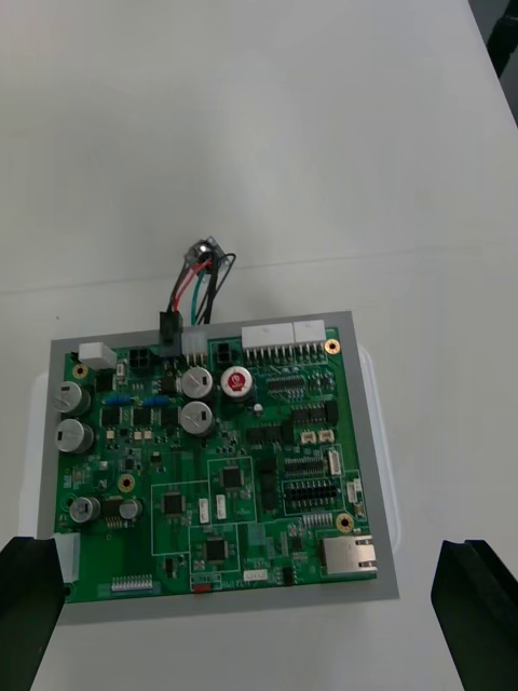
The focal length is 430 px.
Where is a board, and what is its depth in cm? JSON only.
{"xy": [283, 481], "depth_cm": 23.6}
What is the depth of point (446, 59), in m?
0.543
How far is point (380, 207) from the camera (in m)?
0.463
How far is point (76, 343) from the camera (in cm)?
26.6
